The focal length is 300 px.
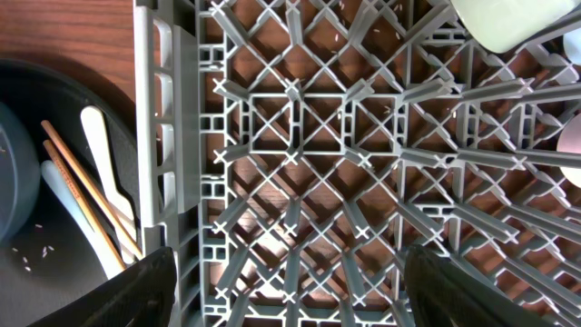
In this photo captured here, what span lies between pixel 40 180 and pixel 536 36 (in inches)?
19.63

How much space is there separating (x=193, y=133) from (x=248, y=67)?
0.085 metres

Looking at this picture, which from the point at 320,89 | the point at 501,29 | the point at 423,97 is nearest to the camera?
the point at 501,29

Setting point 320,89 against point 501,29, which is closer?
point 501,29

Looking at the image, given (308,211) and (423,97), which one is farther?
(308,211)

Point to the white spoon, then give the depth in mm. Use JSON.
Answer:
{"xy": [100, 149], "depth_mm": 307}

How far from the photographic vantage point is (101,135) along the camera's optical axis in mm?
304

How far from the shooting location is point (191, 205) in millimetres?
285

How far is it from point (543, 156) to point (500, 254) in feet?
0.341

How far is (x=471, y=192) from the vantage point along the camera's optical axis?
29.2cm

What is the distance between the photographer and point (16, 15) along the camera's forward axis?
304 mm

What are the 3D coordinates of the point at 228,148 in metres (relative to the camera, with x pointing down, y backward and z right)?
(-0.013, -0.272, -0.055)

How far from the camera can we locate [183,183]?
272mm

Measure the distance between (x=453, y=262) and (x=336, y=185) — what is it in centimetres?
13.9

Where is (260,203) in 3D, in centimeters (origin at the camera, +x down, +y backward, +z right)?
(4.2, -30.8, -2.9)

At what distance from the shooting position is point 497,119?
279mm

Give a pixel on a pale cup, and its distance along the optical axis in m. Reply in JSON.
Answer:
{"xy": [508, 22], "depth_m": 0.182}

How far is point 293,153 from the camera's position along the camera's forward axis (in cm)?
29.2

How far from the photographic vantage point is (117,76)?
0.998 ft
